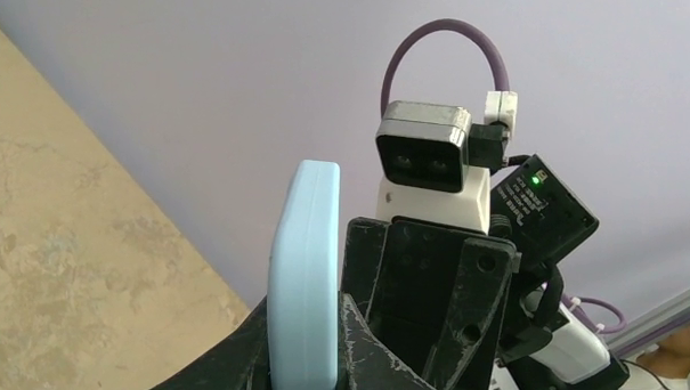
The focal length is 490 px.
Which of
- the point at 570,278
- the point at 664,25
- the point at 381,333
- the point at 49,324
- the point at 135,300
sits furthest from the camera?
the point at 570,278

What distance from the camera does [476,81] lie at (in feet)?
2.352

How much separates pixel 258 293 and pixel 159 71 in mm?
392

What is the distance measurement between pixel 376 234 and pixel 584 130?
0.579 m

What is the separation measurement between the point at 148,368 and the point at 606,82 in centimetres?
71.0

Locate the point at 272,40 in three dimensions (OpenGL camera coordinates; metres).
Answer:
(-0.109, 0.229, -0.739)

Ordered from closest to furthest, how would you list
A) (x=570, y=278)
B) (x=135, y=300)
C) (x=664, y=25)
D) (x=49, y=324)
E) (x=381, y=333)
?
(x=381, y=333) < (x=49, y=324) < (x=135, y=300) < (x=664, y=25) < (x=570, y=278)

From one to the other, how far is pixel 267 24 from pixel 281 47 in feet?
0.124

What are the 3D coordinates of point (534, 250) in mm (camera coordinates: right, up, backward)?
(120, -35, -312)

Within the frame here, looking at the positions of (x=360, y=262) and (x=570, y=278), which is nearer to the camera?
(x=360, y=262)

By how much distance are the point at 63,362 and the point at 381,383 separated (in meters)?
0.512

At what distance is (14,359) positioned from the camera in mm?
440

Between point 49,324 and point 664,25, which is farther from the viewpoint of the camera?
point 664,25

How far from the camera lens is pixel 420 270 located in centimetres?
24.2

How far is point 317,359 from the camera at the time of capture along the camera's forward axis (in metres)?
0.087

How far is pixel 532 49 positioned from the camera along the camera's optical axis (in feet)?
2.292

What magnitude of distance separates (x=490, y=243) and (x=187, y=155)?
2.156 ft

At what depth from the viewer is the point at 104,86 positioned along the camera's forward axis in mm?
785

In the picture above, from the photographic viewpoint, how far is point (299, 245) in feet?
0.311

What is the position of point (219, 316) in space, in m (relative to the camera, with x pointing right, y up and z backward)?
(-0.192, -0.186, -0.736)

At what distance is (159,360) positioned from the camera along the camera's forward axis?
58.1 centimetres

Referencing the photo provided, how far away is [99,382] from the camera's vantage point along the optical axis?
0.497m

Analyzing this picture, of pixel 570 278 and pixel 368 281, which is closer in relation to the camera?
pixel 368 281
